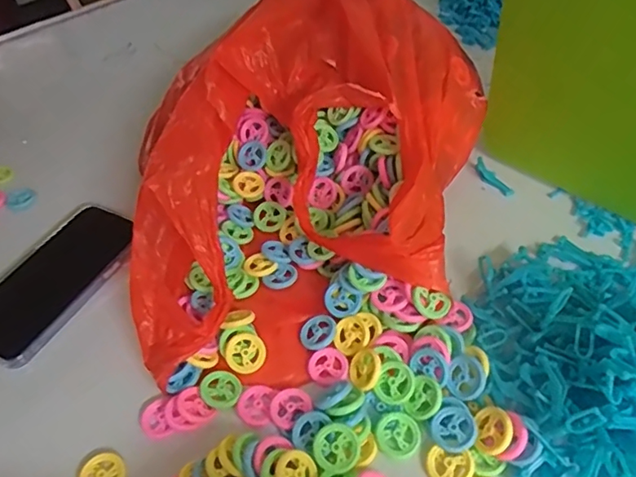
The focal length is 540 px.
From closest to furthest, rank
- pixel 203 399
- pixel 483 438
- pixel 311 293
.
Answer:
pixel 483 438
pixel 203 399
pixel 311 293

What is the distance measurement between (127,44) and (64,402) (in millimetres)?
713

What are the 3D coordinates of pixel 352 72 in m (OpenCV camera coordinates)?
(0.031, -0.150, 0.494)

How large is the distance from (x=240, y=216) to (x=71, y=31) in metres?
0.58

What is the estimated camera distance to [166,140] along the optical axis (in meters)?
0.43

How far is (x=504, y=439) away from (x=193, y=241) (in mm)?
251

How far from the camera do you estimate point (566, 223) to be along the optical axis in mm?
487

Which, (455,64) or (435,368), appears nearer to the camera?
(435,368)

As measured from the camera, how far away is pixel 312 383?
0.40m

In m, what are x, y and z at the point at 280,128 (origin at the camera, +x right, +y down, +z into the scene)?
(-0.036, -0.107, 0.531)

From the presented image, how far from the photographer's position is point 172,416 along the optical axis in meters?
0.38

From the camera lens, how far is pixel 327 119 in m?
0.52

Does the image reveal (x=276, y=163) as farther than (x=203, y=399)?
Yes

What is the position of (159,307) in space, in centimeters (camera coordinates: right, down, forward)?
(-11.9, 5.2, 40.8)

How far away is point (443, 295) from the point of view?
1.319ft

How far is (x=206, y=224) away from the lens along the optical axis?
1.354 ft

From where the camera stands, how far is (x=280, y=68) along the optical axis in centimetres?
53.0

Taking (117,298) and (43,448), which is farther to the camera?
(117,298)

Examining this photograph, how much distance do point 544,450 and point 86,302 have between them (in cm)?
36.3

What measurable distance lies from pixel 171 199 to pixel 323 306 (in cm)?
14.3

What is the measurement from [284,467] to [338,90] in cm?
30.7

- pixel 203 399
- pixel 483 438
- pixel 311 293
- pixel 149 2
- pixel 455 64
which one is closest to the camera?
pixel 483 438

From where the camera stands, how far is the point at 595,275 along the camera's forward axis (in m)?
0.43
